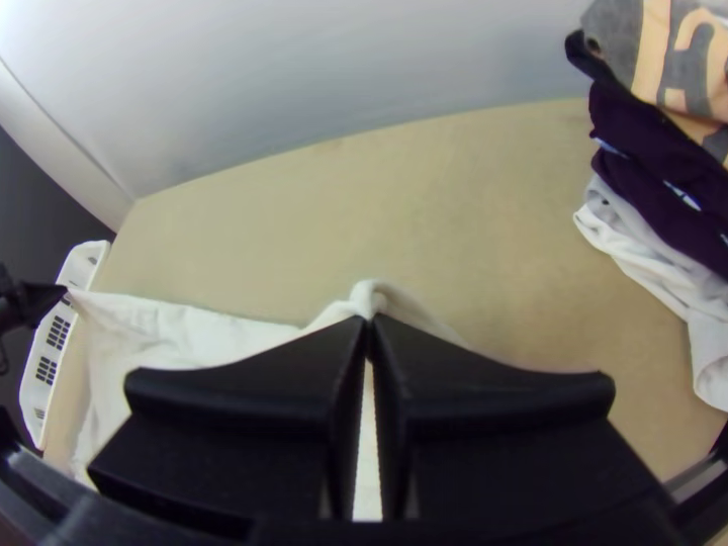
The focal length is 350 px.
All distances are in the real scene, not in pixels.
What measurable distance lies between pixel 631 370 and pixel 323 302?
0.847 ft

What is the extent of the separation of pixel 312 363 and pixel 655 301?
0.24 m

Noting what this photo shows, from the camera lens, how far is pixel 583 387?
3.9 centimetres

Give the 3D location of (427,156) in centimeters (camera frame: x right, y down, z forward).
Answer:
(6.7, -12.2, 34.7)

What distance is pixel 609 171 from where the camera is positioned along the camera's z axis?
174mm

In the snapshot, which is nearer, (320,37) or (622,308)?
(622,308)

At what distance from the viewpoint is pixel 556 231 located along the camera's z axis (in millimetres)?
244

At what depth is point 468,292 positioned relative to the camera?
0.846 ft

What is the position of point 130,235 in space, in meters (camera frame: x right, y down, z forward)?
(-0.503, -0.066, 0.624)

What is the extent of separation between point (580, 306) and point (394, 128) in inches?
11.65

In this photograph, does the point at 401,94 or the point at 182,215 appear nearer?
the point at 401,94

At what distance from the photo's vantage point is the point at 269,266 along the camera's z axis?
37.0 cm

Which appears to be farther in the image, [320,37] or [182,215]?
[182,215]

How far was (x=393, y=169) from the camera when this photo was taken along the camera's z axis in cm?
35.9

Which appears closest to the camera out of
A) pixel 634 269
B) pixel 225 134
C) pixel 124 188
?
pixel 634 269

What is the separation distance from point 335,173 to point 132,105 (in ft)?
1.96

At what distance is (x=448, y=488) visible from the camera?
0.03 metres

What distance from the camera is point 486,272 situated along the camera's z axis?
0.26m

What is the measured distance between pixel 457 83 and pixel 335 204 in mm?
272

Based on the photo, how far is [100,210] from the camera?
3.959 feet

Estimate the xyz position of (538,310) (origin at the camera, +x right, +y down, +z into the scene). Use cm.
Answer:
(12.3, 3.0, 22.5)

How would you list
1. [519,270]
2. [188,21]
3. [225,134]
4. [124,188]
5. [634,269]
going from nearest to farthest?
[634,269] < [519,270] < [188,21] < [225,134] < [124,188]

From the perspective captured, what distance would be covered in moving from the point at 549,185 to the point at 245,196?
0.39 m
